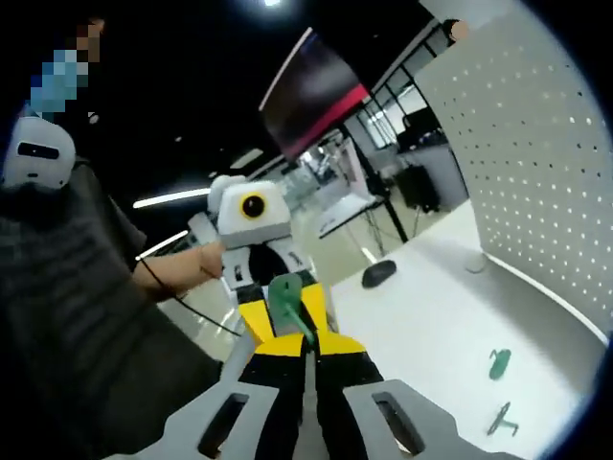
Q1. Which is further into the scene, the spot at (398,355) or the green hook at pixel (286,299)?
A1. The spot at (398,355) is deeper.

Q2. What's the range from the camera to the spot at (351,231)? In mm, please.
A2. It's about 3445 mm away.

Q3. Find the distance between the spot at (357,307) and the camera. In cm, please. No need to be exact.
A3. 45 cm.

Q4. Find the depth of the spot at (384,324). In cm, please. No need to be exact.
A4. That's 35 cm.

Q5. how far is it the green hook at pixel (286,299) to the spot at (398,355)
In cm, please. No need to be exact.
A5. Approximately 27 cm.

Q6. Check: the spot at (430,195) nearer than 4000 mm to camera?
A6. yes

